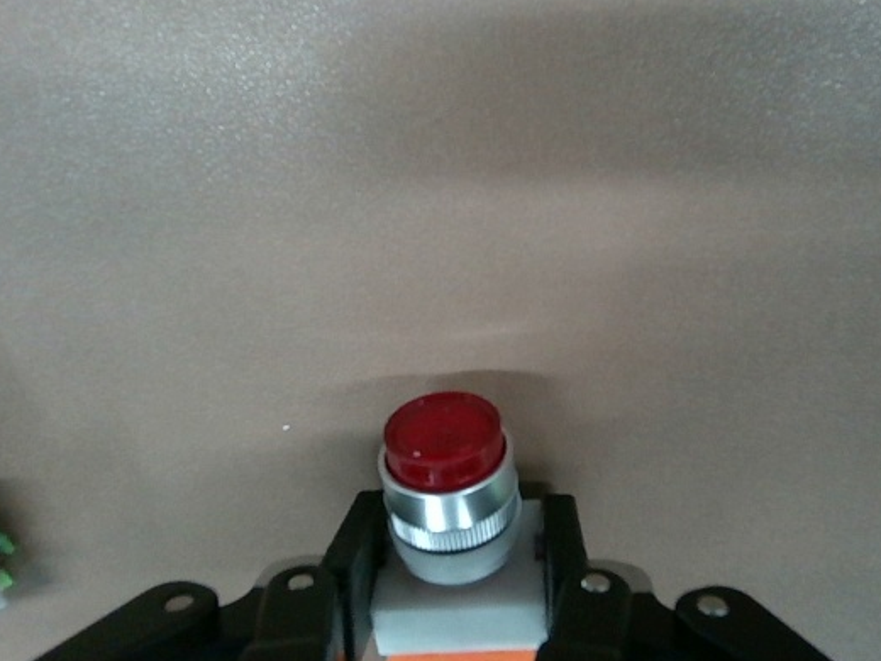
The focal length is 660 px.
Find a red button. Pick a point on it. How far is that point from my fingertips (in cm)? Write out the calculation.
Where the fingertips would meet: at (463, 554), depth ≈ 16.4 cm
Red button: at (444, 438), depth ≈ 12.9 cm
Ahead = object depth - fingertip depth = 12.9 - 16.4 = -3.5 cm
Right of the fingertips ≈ -0.2 cm
Down from the fingertips ≈ -3.6 cm
Distance = √(ahead² + right² + down²) = √((-3.5)² + (-0.2)² + (-3.6)²) = 5.0 cm
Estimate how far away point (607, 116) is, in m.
0.129
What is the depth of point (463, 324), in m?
0.144
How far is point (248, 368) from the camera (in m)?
0.147
